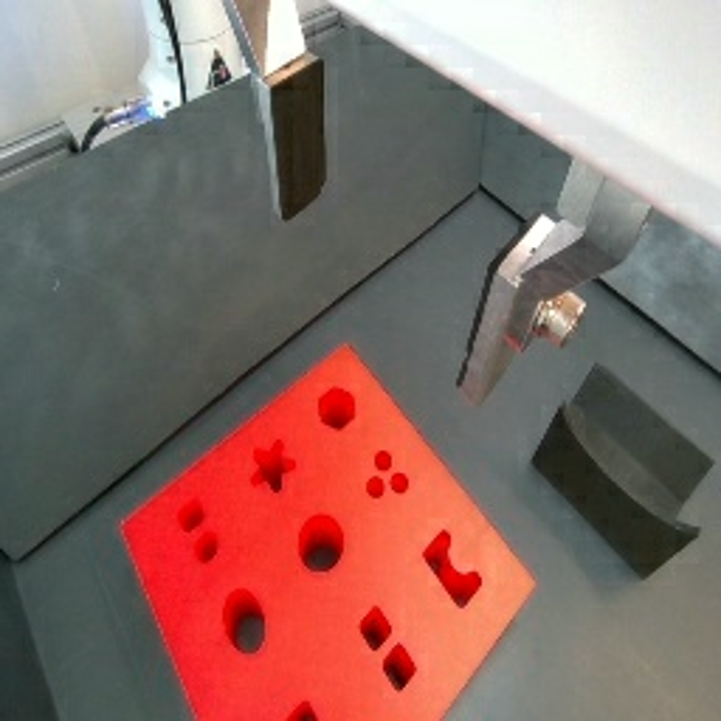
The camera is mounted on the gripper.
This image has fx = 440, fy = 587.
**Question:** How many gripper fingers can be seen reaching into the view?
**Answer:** Two

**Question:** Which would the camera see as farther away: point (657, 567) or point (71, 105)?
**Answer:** point (71, 105)

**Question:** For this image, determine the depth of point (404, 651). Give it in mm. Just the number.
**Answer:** 310

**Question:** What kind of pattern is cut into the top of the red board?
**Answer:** Holes of various shapes

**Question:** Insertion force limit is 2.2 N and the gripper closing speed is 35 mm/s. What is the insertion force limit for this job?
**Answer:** The insertion force limit is 2.2 N.

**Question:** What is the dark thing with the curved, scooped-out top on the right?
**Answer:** A dark grey block with a concave side

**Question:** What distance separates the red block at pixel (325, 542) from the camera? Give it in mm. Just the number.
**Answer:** 372

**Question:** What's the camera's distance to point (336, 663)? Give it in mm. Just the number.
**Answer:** 301

